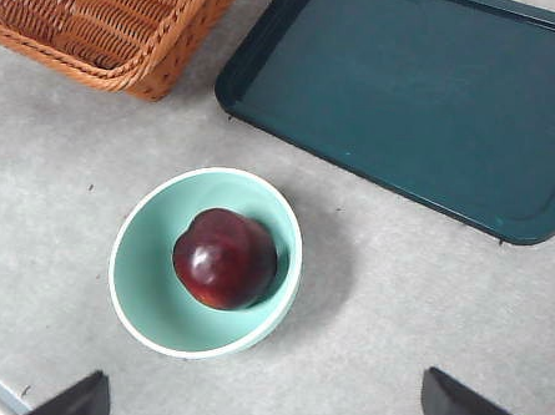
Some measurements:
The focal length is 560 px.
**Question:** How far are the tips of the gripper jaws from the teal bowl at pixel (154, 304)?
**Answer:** 255 millimeters

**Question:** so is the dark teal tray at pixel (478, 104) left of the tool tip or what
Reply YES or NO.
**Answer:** NO

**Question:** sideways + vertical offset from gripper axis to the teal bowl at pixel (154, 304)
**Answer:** 73 millimeters to the left / 92 millimeters down

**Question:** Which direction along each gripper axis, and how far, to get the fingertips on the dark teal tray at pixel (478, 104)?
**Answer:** 142 millimeters to the right / 28 millimeters up / 285 millimeters forward

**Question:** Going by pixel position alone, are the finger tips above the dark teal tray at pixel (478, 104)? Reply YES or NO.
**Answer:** NO

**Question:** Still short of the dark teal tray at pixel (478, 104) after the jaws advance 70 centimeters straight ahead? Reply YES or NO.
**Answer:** NO

